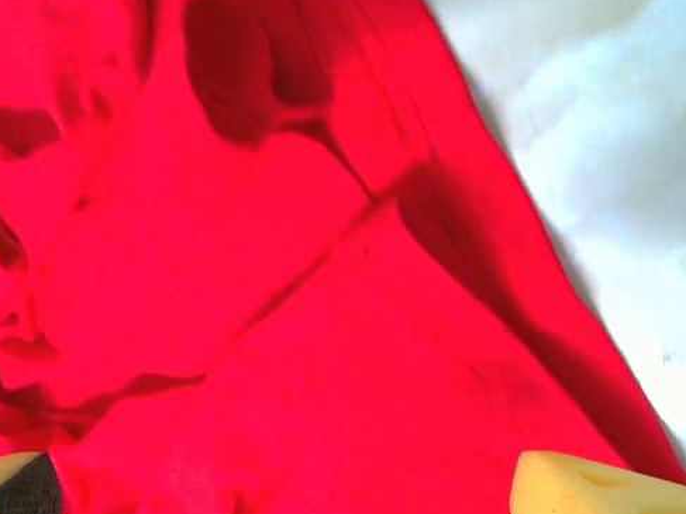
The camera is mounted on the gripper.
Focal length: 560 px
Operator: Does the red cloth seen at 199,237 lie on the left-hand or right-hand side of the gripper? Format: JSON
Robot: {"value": "left"}
